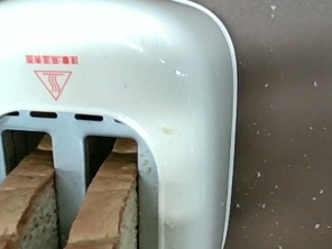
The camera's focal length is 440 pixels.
**How much distance separates the camera from the spot at 200,191?**
about 7.8 in

**Range to the spot at 323,189?**
about 13.5 in

**Give the depth of the white toaster located at 90,82 relative to the camera.**
about 7.4 in

**camera to the spot at 300,198 longer than camera to the spot at 195,165?**
yep

**Which is the far one, the spot at 152,113 or the spot at 286,188?**
the spot at 286,188

